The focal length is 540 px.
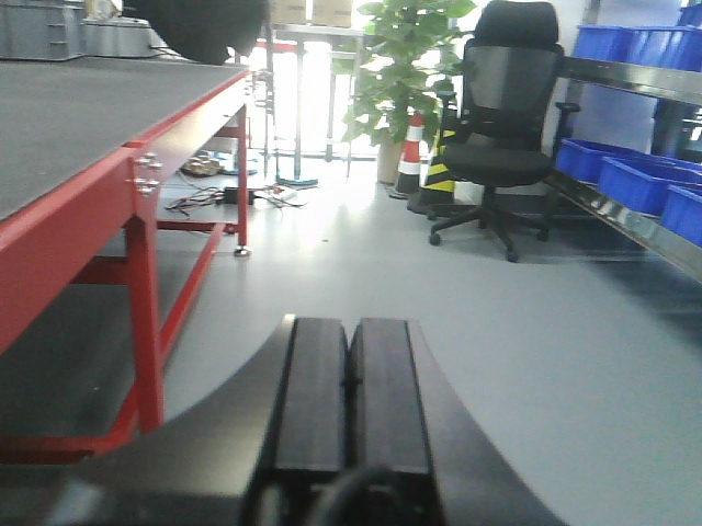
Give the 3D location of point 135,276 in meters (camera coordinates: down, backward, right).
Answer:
(0.072, -0.942, -0.358)

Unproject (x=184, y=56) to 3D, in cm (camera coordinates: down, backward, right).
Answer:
(-76.9, -233.5, -67.2)

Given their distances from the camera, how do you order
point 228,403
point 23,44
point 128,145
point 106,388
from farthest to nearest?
point 23,44, point 106,388, point 128,145, point 228,403

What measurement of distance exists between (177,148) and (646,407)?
1426mm

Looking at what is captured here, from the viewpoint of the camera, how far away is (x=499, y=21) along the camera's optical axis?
2594mm

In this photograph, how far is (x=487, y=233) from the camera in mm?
2769

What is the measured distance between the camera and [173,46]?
2278mm

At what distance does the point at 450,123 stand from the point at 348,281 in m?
1.16

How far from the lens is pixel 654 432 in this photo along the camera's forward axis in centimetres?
143.2

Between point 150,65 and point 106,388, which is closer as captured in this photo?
point 106,388

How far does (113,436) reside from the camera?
1103 millimetres

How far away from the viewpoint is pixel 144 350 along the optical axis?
99.9cm

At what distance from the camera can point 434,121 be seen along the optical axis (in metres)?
3.16

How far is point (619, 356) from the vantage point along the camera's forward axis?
5.795 ft

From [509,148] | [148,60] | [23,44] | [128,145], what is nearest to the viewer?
[128,145]

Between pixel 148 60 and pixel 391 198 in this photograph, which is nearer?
pixel 148 60

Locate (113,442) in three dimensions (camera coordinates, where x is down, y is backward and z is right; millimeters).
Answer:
(419, -1100, -461)

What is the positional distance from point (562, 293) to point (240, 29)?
1737 millimetres

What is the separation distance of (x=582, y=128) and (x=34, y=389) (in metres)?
2.80

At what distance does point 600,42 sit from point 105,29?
214.6 centimetres

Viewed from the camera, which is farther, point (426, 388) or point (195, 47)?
point (195, 47)

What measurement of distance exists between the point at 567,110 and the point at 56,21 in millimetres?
2127

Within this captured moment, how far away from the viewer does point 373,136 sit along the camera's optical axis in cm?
340.6
